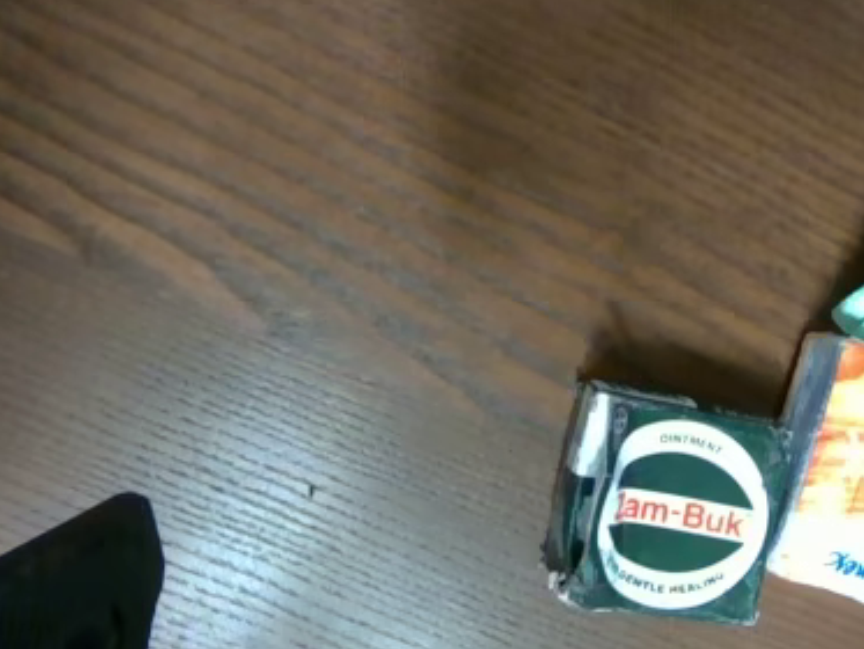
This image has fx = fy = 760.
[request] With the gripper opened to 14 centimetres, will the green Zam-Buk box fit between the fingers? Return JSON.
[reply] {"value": true}
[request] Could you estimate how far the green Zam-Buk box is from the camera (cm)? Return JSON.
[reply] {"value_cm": 21}
